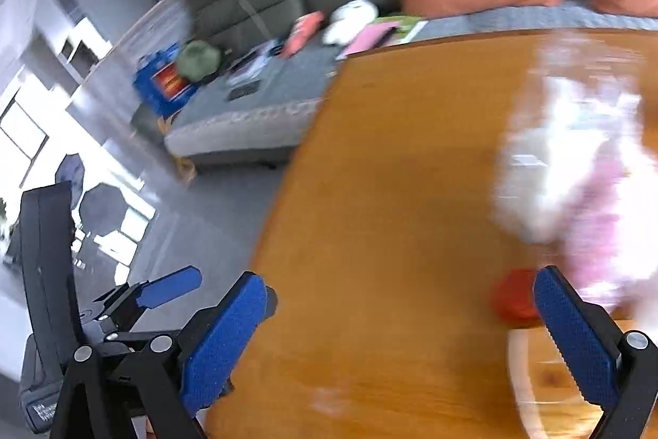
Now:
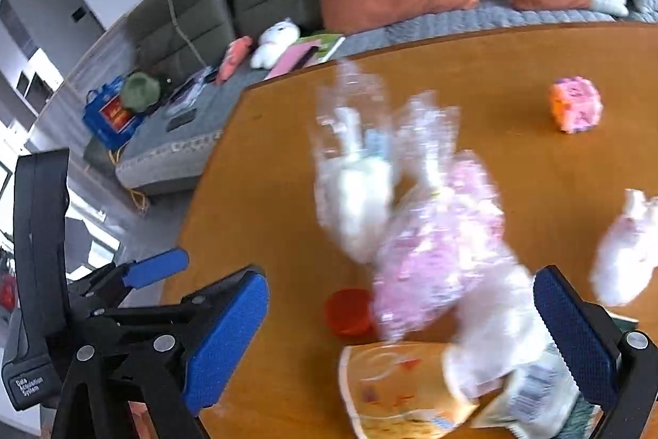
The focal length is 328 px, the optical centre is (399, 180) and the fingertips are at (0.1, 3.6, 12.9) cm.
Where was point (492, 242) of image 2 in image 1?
out of view
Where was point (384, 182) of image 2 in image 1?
[588, 156]
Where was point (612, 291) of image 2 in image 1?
out of view
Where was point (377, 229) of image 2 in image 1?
[572, 204]
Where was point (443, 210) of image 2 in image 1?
[637, 188]
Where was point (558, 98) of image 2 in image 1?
out of view
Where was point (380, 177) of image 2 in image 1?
[585, 151]
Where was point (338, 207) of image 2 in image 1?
[537, 178]
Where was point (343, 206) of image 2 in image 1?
[543, 177]
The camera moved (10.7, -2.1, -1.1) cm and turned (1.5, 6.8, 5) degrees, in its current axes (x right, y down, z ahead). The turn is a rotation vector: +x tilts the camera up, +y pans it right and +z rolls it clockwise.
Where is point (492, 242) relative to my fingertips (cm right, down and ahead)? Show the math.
Same point in image 1: out of view, so can't triangulate
Estimated depth ≈ 20.6 cm
Right of the camera ≈ 6.0 cm
Down from the camera ≈ 4.0 cm
From the fingertips = (right, down, depth) − fingertips = (6.0, 4.0, 20.6) − (0.1, 3.6, 12.9) = (5.9, 0.4, 7.7) cm
Would the fingertips close on that exact spot? no
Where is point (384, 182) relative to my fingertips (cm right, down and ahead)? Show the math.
Same point in image 1: (588, 156)
Lens distortion: too large to triangulate
Estimated depth ≈ 21.9 cm
Right of the camera = (x − centre x) × depth / focal length = (384 − 399) × 21.9 / 328 = -1.0 cm
Down from the camera = (y − centre y) × depth / focal length = (182 − 180) × 21.9 / 328 = 0.1 cm
From the fingertips = (right, down, depth) − fingertips = (-1.0, 0.1, 21.9) − (0.1, 3.6, 12.9) = (-1.1, -3.5, 9.0) cm
Would the fingertips close on that exact spot? no
